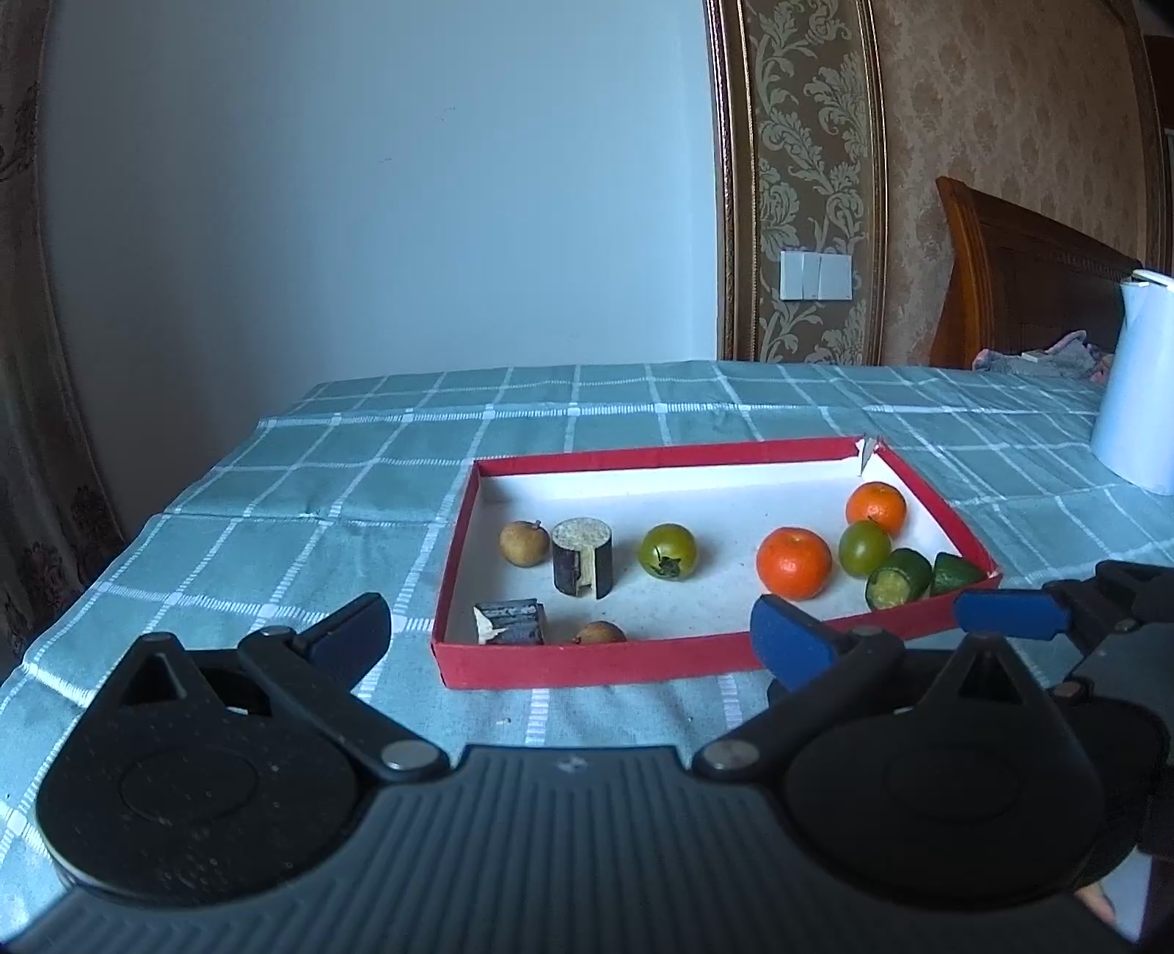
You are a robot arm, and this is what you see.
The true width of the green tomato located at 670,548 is 3.4 cm.
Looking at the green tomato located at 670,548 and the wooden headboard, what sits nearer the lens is the green tomato.
